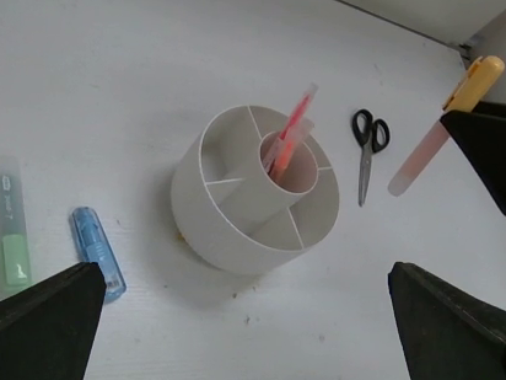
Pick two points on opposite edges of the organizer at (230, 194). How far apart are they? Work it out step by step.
Physical size ~ 14.2 cm
Edge pixels: (192, 146), (316, 243)
Size in pixels = sqrt((316 - 192)**2 + (243 - 146)**2) = 157 px
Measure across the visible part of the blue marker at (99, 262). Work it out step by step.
Physical size ~ 8.6 cm
Edge pixels: (76, 208), (116, 299)
Size in pixels = sqrt((116 - 76)**2 + (299 - 208)**2) = 99 px
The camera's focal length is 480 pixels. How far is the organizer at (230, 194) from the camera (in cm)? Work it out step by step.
Distance from the camera = focal length * physical size / size in pixels = 480 * 14.2 / 157 = 43.4 cm
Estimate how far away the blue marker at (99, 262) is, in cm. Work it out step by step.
Distance from the camera = focal length * physical size / size in pixels = 480 * 8.6 / 99 = 41.7 cm
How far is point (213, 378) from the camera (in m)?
0.427
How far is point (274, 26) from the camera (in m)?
0.669
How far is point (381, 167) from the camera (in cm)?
66.8
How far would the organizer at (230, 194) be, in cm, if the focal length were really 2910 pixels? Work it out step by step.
Distance from the camera = focal length * physical size / size in pixels = 2910 * 14.2 / 157 = 263.2 cm
